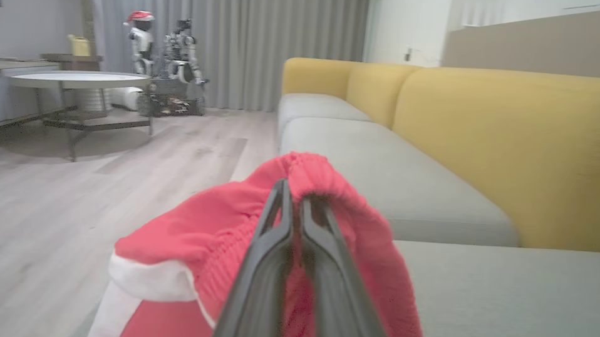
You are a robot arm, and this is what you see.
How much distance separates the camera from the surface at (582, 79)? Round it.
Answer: Close to 0.7 m.
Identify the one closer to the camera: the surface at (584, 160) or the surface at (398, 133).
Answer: Closer: the surface at (584, 160)
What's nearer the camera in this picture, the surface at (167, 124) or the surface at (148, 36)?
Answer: The surface at (167, 124) is closer.
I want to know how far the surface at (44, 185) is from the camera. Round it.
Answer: It's about 1.4 m away.
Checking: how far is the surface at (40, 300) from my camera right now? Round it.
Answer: Its depth is about 0.8 m.
